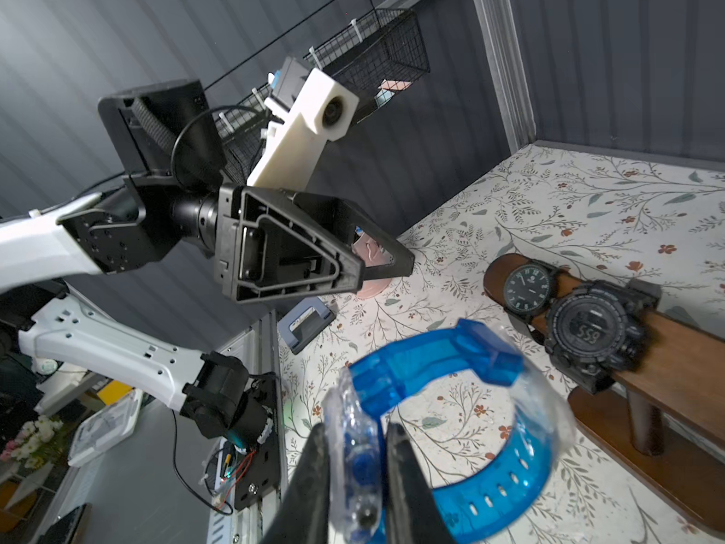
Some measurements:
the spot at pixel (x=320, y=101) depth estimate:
18.6 cm
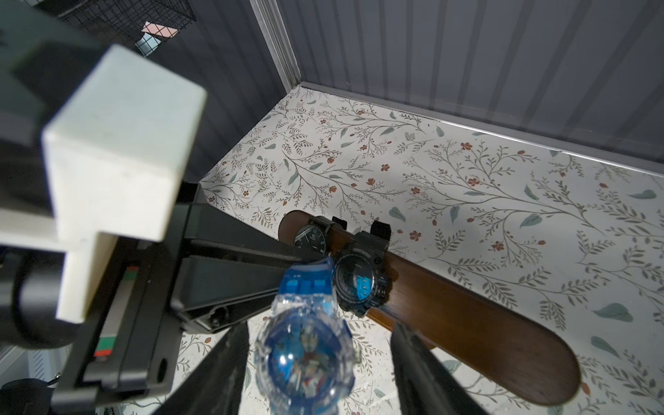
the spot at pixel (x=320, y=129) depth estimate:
56.8 cm
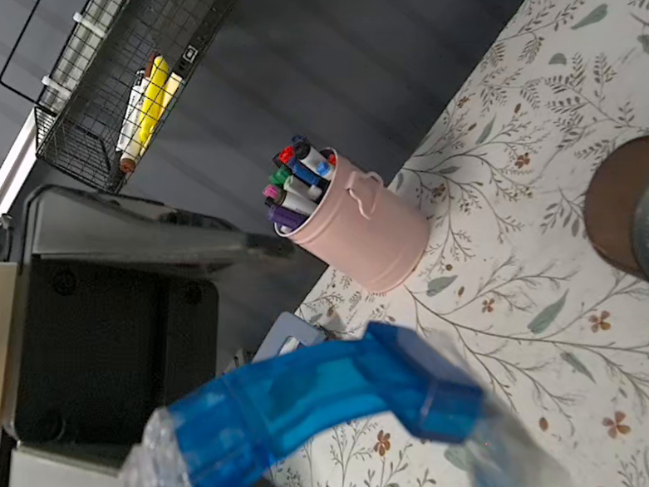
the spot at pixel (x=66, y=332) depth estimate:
15.4 cm
